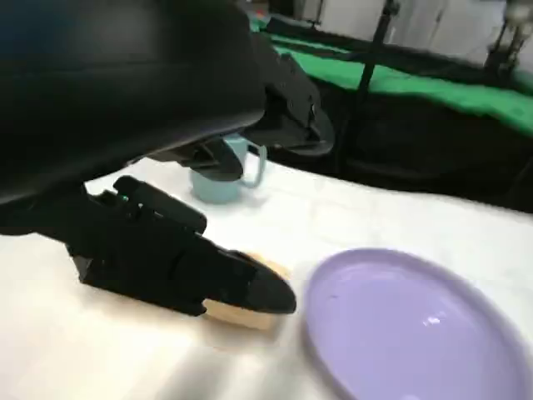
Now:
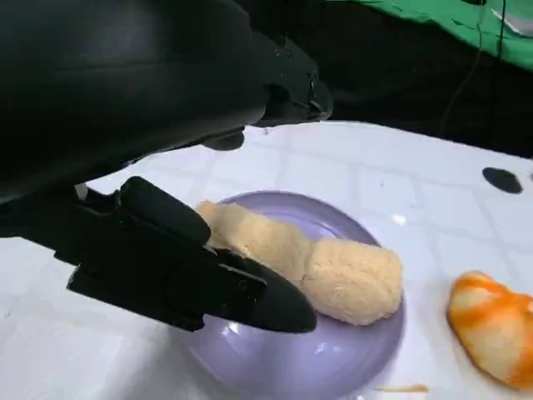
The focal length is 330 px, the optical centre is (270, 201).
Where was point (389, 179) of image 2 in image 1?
[472, 247]
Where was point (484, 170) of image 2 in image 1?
out of view
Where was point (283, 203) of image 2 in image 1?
[382, 260]
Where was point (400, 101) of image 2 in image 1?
[461, 179]
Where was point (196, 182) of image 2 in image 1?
[298, 238]
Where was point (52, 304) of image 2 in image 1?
[192, 331]
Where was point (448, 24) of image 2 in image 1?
[506, 113]
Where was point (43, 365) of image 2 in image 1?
[193, 383]
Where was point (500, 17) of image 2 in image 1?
out of view
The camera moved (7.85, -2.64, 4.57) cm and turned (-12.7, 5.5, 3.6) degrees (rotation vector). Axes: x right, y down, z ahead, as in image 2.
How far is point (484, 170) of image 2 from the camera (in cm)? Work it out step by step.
Match in image 1: out of view, so can't triangulate
Depth ~ 46.9 cm
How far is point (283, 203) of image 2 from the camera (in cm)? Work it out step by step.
Match in image 1: (382, 260)
Lens distortion: small
Corrected for the turn = (382, 260) rotated by (12.7, -5.5, -3.6) degrees = (348, 180)
Shift in x = 348 - 283 = 65 px
Pixels from centre = 348 - 270 = 78 px
Depth = (focal length * move right - pixels from centre * move ahead) / shift = (330 * 7.85 - 78 * 4.57) / 65 = (2590.5 - 356.46) / 65 = 2234.04 / 65 = 34.4 cm
